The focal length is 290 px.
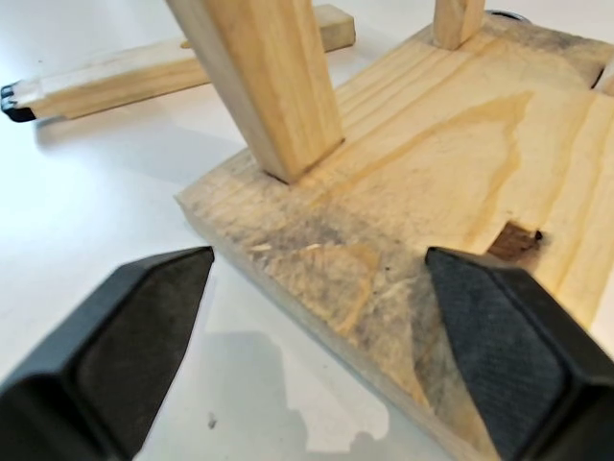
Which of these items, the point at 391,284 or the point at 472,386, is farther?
the point at 391,284

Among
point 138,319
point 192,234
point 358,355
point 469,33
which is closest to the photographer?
point 138,319

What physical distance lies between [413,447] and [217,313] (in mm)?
82

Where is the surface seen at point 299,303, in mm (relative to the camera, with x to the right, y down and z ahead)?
(-4, 19, 98)

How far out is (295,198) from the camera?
122 millimetres

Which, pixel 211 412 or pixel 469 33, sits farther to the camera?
pixel 469 33

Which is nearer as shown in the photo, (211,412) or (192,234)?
(211,412)

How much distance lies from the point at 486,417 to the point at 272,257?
7.5 cm

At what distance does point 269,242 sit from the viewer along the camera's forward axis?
0.11 metres

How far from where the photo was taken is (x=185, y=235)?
13.8 centimetres

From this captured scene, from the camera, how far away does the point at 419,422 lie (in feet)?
0.29

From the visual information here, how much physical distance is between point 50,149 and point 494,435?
26.0cm

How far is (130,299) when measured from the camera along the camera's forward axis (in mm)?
61

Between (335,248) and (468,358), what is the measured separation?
0.173ft

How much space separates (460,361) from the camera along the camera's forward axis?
7.5 centimetres

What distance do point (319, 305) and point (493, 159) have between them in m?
0.10

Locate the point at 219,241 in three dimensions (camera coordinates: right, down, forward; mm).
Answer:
(-38, -2, 122)

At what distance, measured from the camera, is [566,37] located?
0.18 metres

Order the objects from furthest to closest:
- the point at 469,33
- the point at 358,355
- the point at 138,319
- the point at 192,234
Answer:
the point at 469,33 → the point at 192,234 → the point at 358,355 → the point at 138,319

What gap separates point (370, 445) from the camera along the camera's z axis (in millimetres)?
90

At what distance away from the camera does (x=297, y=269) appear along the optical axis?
10.3cm

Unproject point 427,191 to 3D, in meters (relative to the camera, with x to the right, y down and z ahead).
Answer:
(0.047, -0.021, 0.117)

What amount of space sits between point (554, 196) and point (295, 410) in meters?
0.12
